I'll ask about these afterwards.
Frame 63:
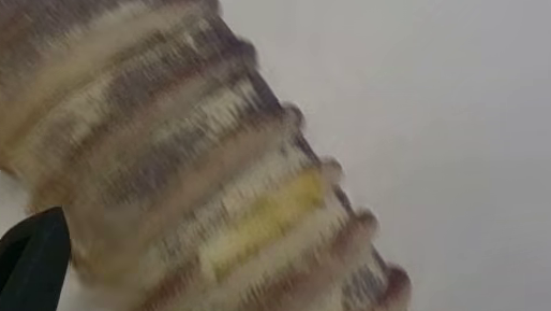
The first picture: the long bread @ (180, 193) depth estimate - 140 mm
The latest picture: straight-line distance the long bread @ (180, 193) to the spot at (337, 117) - 83 mm
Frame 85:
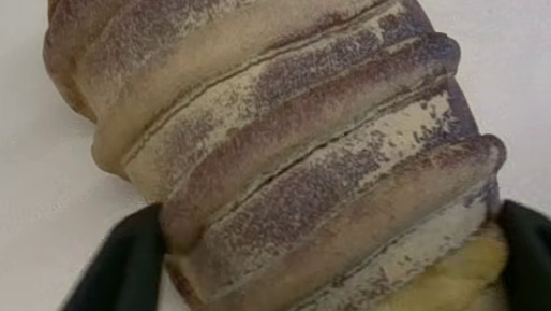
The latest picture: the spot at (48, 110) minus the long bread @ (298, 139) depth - 48 mm
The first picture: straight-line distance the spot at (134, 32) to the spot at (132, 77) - 10 mm
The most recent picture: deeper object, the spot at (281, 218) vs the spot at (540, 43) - The spot at (540, 43)
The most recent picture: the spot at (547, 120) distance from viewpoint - 162 mm
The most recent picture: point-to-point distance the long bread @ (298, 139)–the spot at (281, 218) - 12 mm
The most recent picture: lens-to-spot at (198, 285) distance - 111 mm
